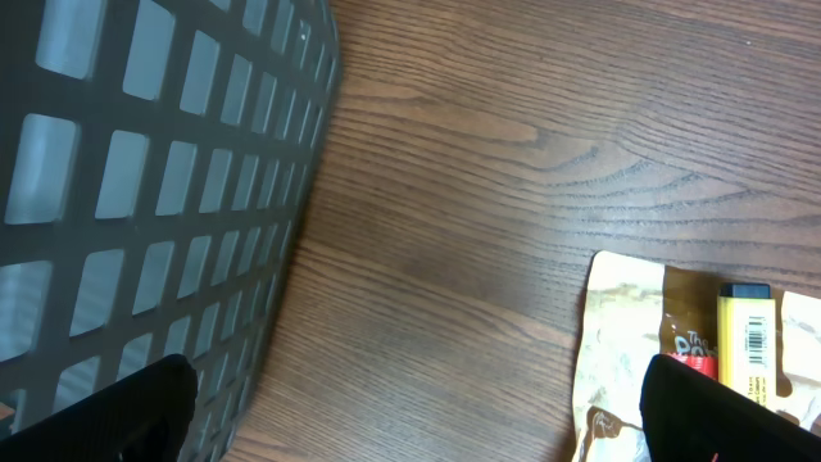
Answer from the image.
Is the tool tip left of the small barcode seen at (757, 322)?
Yes.

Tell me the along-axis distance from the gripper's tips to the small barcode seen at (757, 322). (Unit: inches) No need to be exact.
4 inches more.

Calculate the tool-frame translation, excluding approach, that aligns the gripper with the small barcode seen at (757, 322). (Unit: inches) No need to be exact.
The gripper should go 7 inches to the right and 3 inches down.

